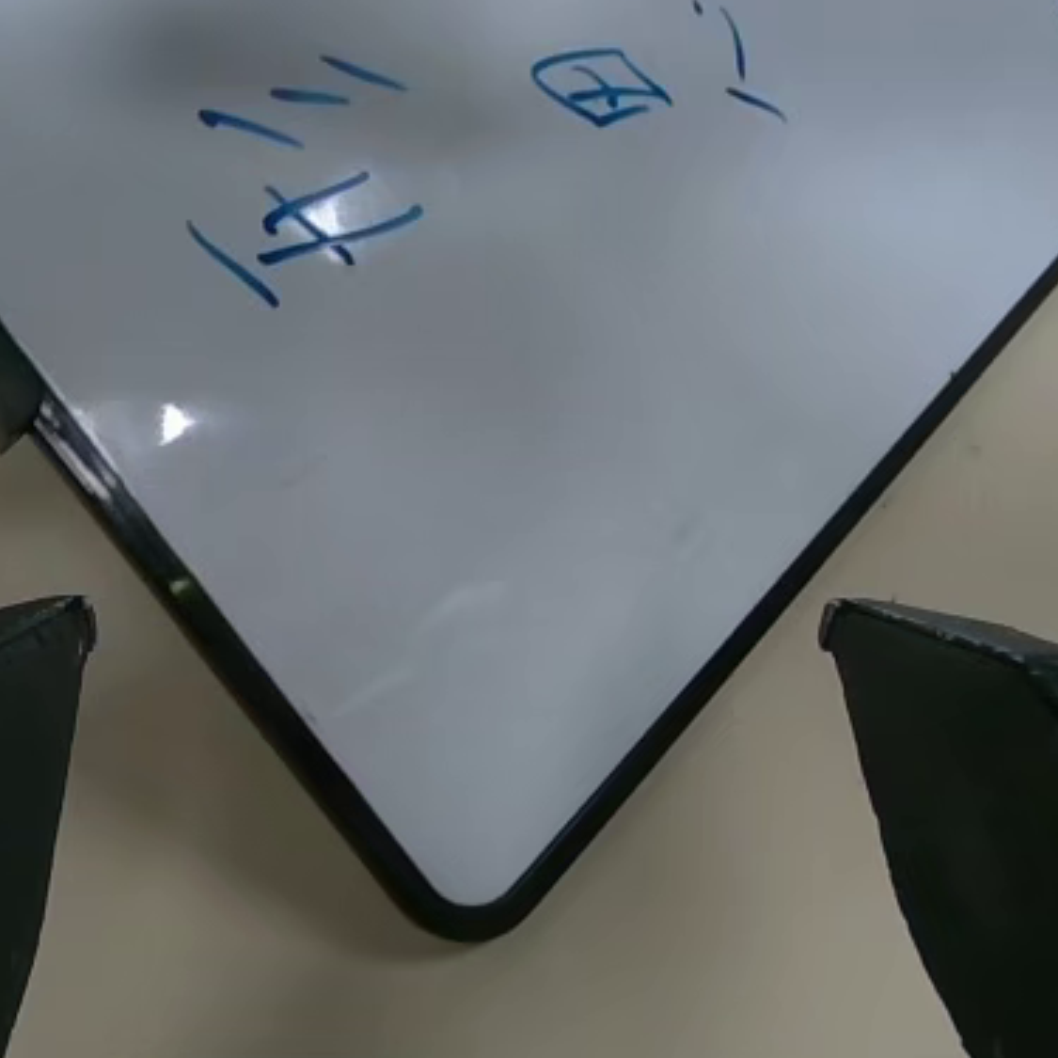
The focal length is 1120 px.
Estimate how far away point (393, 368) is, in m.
0.170
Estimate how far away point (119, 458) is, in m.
0.148
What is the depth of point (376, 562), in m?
0.161
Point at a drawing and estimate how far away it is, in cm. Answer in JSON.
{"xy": [571, 77], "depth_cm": 19.9}
